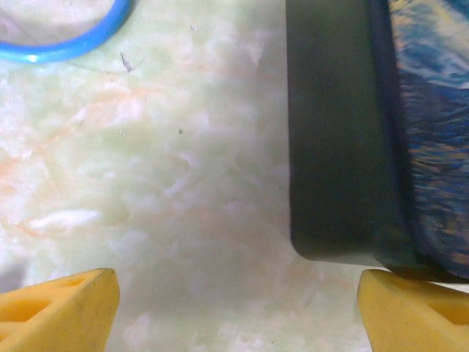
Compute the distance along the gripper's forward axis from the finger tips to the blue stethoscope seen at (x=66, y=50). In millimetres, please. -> 93
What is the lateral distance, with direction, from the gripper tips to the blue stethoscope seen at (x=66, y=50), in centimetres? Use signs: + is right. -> -9.2
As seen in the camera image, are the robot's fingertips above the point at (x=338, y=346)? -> yes
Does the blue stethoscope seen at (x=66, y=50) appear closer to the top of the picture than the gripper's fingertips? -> yes
